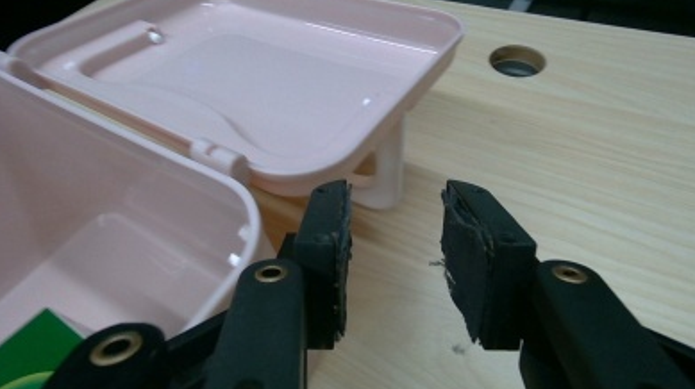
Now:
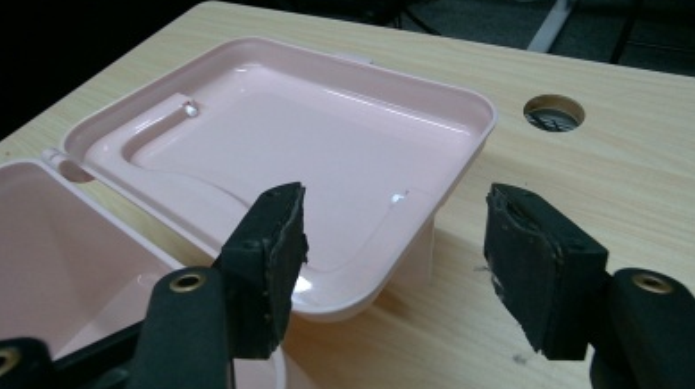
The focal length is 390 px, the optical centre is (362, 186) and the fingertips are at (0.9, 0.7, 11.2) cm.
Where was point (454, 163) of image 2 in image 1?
[421, 70]
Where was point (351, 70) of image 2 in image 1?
out of view
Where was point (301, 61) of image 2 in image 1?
out of view
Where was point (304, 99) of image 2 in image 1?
[274, 30]
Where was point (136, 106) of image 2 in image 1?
[95, 28]
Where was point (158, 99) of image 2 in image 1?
[118, 23]
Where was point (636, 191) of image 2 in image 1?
[593, 126]
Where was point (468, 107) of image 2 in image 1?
[437, 28]
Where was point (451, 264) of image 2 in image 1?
[419, 193]
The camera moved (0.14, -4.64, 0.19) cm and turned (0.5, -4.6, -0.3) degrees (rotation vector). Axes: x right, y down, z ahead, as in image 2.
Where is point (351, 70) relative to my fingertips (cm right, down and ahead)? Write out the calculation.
Match in image 1: out of view, so can't triangulate
Depth ≈ 26.1 cm
Right of the camera = (x - centre x) * depth / focal length = (351 - 362) * 26.1 / 390 = -0.7 cm
Down from the camera = (y - centre y) * depth / focal length = (70 - 186) * 26.1 / 390 = -7.8 cm
Offset = (right, down, depth) - fingertips = (-0.7, -7.8, 26.1) - (0.9, 0.7, 11.2) = (-1.6, -8.5, 14.9) cm
Would the fingertips close on that exact spot? no
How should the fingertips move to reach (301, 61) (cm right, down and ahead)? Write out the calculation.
Match in image 1: out of view, so can't triangulate
Depth ≈ 28.2 cm
Right of the camera = (x - centre x) * depth / focal length = (301 - 362) * 28.2 / 390 = -4.4 cm
Down from the camera = (y - centre y) * depth / focal length = (61 - 186) * 28.2 / 390 = -9.0 cm
Offset = (right, down, depth) - fingertips = (-4.4, -9.0, 28.2) - (0.9, 0.7, 11.2) = (-5.3, -9.7, 17.0) cm
Would the fingertips close on that exact spot? no
